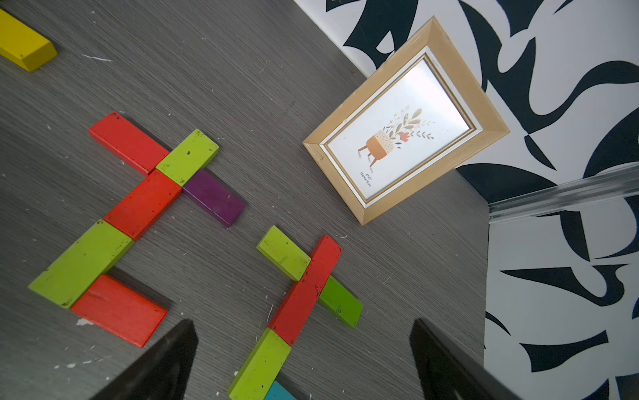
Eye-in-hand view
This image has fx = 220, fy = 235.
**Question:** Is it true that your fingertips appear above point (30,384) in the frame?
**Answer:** yes

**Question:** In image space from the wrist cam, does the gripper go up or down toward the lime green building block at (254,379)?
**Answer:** down

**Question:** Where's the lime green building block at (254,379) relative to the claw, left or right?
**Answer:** left

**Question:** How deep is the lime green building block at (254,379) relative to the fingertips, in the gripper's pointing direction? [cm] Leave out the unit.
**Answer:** 5.3

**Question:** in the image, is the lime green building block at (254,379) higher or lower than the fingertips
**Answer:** lower

